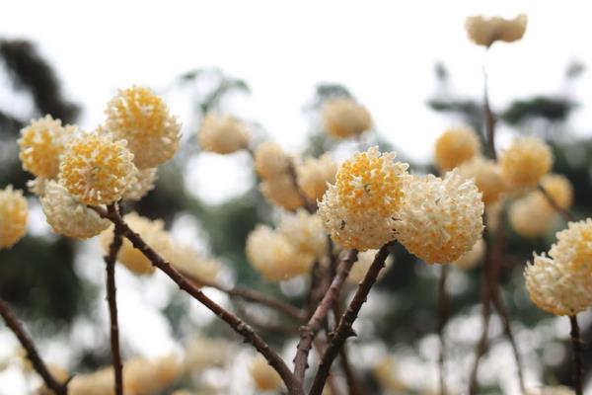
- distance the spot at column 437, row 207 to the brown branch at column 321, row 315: 4 inches
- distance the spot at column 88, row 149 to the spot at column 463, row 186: 7 inches
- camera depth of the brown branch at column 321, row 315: 23 inches
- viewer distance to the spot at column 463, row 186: 21 inches
